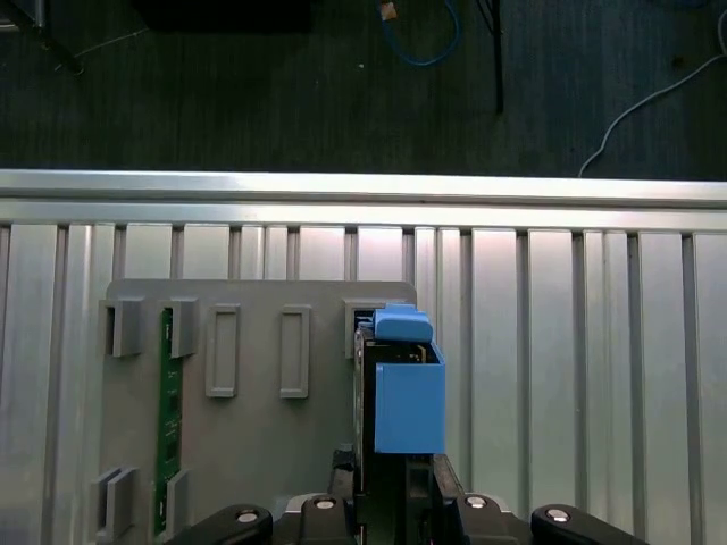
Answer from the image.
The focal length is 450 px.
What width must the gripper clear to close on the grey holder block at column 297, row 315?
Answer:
0.018m
